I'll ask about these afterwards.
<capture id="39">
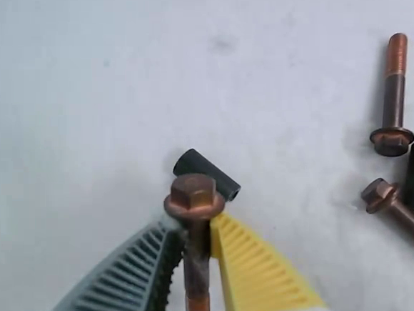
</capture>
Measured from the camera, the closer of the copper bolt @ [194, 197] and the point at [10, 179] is the copper bolt @ [194, 197].
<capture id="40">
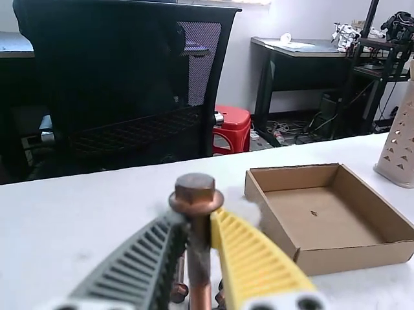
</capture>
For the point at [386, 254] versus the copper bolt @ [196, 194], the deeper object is the point at [386, 254].
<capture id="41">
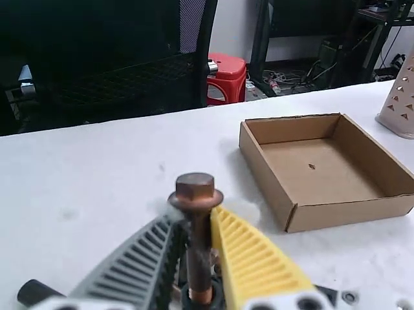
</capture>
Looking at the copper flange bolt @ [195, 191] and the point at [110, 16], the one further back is the point at [110, 16].
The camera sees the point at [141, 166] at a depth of 14.9 inches.
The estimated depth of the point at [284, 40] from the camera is 96.6 inches.
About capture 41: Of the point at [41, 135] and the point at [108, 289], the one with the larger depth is the point at [41, 135].
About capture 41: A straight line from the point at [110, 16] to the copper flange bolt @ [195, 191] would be 27.1 inches long.
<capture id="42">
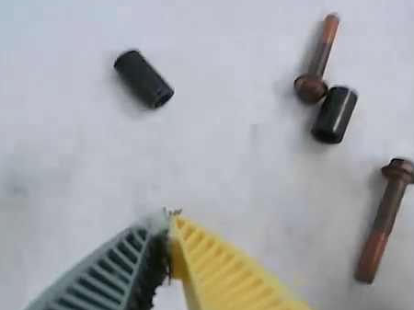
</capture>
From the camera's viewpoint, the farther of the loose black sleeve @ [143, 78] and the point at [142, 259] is the loose black sleeve @ [143, 78].
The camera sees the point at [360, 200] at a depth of 9.5 inches.
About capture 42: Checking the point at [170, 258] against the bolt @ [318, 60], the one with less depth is the point at [170, 258].
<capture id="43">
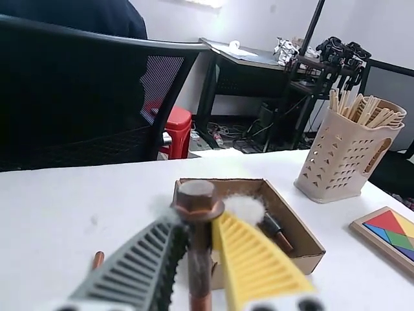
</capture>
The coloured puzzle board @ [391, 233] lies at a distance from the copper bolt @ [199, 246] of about 18.4 inches.
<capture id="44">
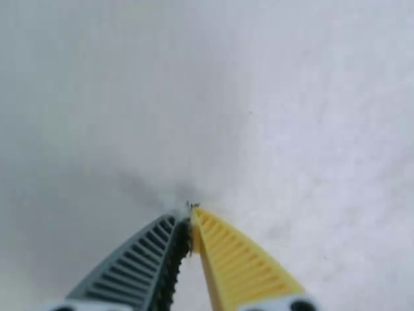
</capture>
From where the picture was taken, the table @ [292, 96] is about 4.9 inches away.
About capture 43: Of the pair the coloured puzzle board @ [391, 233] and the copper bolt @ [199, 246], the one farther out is the coloured puzzle board.
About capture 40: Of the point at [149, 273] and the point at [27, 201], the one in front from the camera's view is the point at [149, 273].
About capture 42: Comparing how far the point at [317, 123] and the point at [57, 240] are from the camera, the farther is the point at [317, 123].
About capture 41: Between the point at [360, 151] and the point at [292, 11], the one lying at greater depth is the point at [292, 11].
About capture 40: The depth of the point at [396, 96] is 101.0 inches.
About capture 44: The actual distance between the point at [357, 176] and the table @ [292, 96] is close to 1.7 inches.
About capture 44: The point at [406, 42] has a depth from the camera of 4.8 inches.
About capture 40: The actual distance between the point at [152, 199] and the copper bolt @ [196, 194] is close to 13.0 inches.
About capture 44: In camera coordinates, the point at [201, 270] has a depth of 5.1 inches.
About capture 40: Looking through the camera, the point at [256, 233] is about 3.8 inches away.
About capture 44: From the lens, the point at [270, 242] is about 5.1 inches away.
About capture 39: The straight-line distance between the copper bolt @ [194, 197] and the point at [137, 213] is 3.6 inches.
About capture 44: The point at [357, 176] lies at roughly 5.0 inches from the camera.
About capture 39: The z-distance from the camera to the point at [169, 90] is 8.4 inches.
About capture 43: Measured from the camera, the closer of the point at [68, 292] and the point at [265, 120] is the point at [68, 292].
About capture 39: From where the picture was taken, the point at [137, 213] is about 7.4 inches away.
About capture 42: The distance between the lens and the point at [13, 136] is 8.5 inches.
